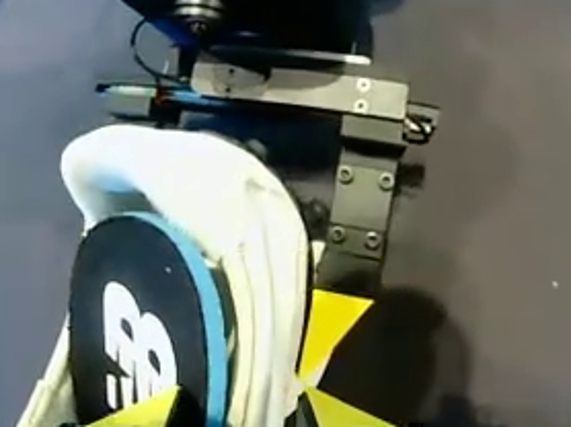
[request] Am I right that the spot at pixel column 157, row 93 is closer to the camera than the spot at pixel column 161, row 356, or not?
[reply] No
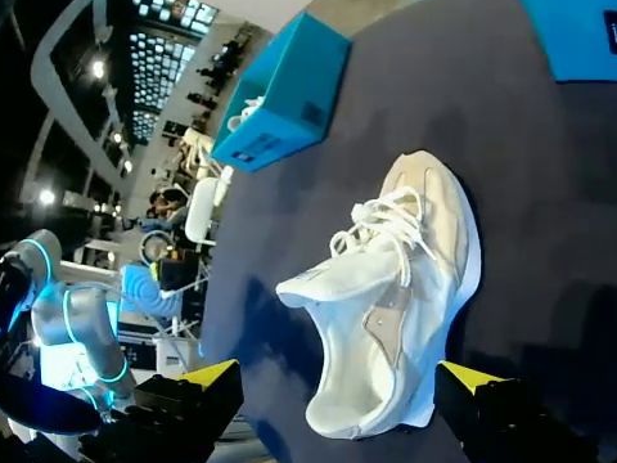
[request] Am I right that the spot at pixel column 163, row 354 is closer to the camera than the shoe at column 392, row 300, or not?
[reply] No
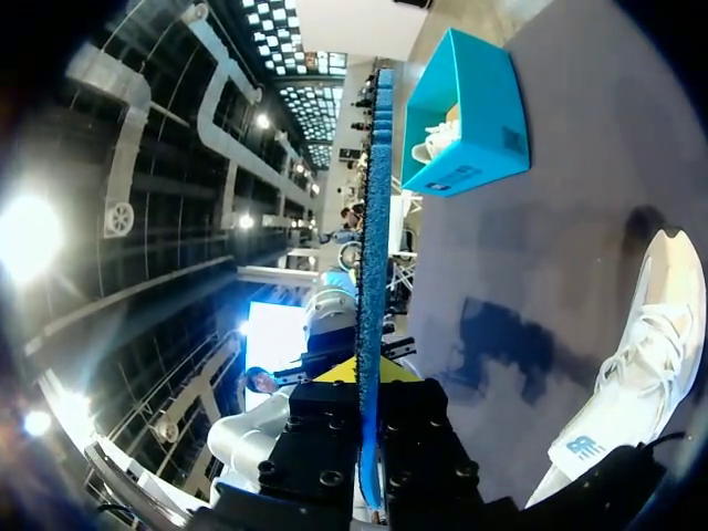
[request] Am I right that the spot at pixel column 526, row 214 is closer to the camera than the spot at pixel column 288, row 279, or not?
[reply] Yes
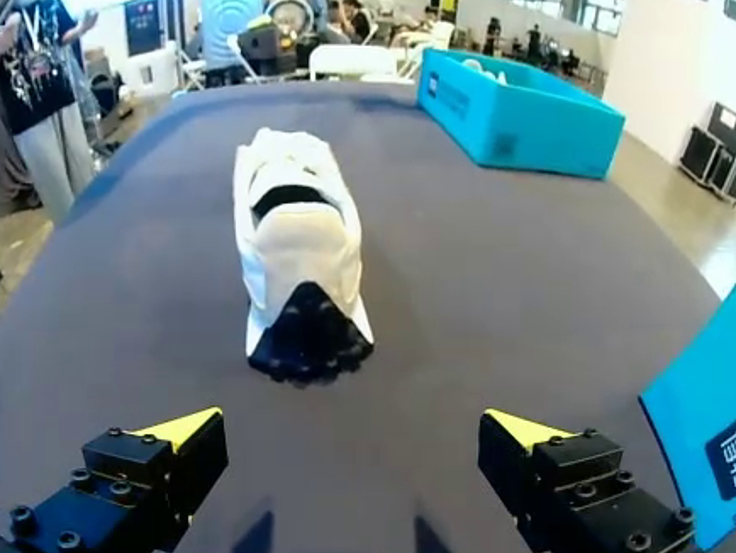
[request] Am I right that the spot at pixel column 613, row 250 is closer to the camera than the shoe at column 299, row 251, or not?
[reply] No
